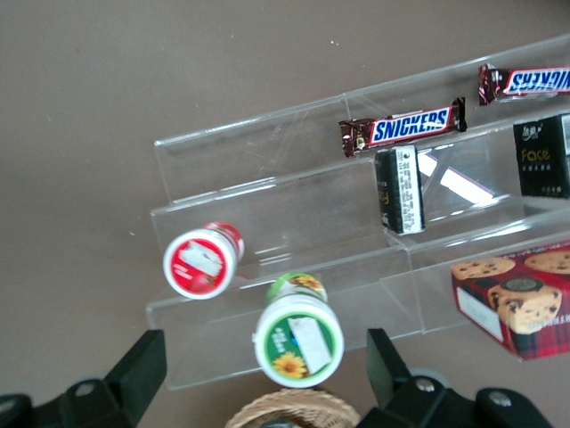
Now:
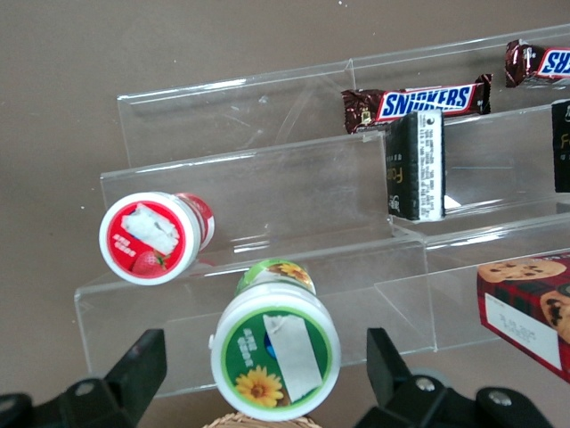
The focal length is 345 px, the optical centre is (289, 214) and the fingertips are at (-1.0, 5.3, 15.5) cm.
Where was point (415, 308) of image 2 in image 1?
[405, 301]
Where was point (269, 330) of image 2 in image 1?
[292, 328]
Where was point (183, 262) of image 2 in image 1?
[227, 280]
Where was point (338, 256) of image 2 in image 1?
[342, 266]
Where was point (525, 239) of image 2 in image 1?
[490, 241]
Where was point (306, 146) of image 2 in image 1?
[312, 175]
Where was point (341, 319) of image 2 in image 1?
[347, 313]
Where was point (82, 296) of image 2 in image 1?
[153, 310]
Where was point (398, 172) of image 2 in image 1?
[385, 195]
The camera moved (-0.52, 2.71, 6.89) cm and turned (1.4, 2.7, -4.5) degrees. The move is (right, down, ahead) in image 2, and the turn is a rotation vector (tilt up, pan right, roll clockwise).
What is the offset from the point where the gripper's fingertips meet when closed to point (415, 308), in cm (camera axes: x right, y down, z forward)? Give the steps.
Match in image 1: (405, 301)
Lens distortion: small
Without the rotation = (405, 301) rotated by (-1.4, -2.7, 4.5) degrees = (380, 317)
Parallax in x = 380 - 415 = -35 px
Pixels from centre = 380 - 289 = 91 px
Depth = (focal length · move right - pixels from centre · move ahead) / parallax = (345 · (-0.52) - 91 · 6.89) / (-35) = (-179.4 - 626.99) / (-35) = -806.39 / (-35) = 23.0 cm
Right of the camera = (x - centre x) · depth / focal length = (415 - 289) · 23.0 / 345 = 8.4 cm
Down from the camera = (y - centre y) · depth / focal length = (308 - 214) · 23.0 / 345 = 6.3 cm
Offset = (right, down, depth) - fingertips = (8.4, 6.3, 23.0) - (-1.0, 5.3, 15.5) = (9.4, 1.0, 7.5) cm
If I closed now, would that point be between the fingertips? no
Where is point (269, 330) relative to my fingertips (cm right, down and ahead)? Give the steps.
Match in image 1: (292, 328)
Lens distortion: small
Without the rotation = (292, 328) rotated by (-1.4, -2.7, 4.5) degrees = (266, 337)
Parallax in y = 337 - 330 = 7 px, too small to triangulate
Depth by eye ≈ 13.8 cm
Right of the camera = (x - centre x) · depth / focal length = (269 - 289) · 13.8 / 345 = -0.8 cm
Down from the camera = (y - centre y) · depth / focal length = (330 - 214) · 13.8 / 345 = 4.6 cm
Offset = (right, down, depth) - fingertips = (-0.8, 4.6, 13.8) - (-1.0, 5.3, 15.5) = (0.2, -0.7, -1.7) cm
If I closed now, would that point be between the fingertips? yes
